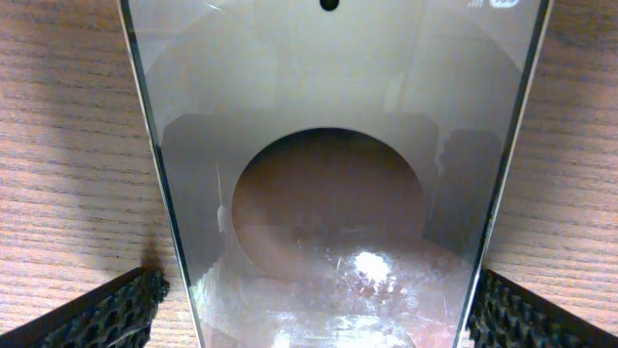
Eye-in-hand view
The straight-line distance between the surface at (404, 101) and the surface at (202, 163) is 48 millimetres.
The straight-line distance between the surface at (180, 34) and the surface at (167, 332) is 93 millimetres.
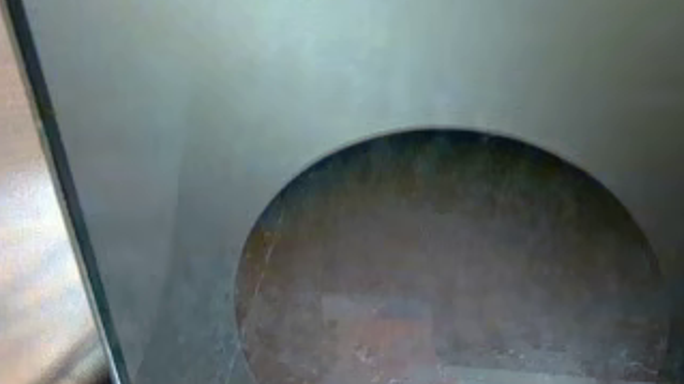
The straight-line distance between the surface at (119, 56) and the surface at (552, 26) is 41 millimetres.
The straight-line distance between the surface at (434, 239) and the surface at (545, 202) is 12 millimetres.
